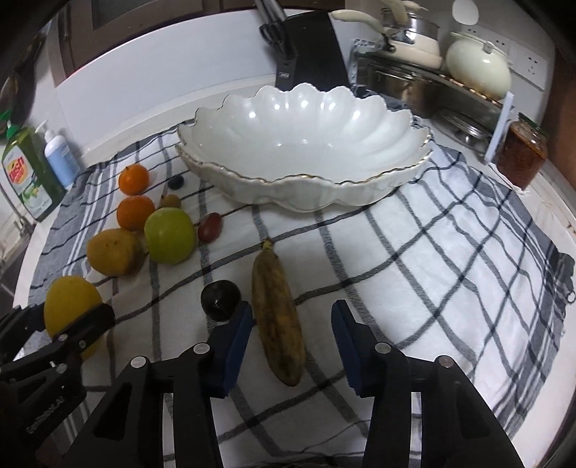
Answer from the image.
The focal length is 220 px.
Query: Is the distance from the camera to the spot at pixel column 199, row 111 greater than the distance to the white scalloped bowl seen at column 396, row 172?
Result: Yes.
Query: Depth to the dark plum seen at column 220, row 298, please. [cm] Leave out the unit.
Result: 14.0
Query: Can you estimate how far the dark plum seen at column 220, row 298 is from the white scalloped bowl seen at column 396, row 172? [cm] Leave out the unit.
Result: 14.5
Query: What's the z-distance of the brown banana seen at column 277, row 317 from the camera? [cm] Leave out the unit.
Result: 12.3
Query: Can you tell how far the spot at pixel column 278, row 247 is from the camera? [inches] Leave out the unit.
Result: 7.3
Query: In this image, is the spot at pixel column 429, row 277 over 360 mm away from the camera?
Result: No.
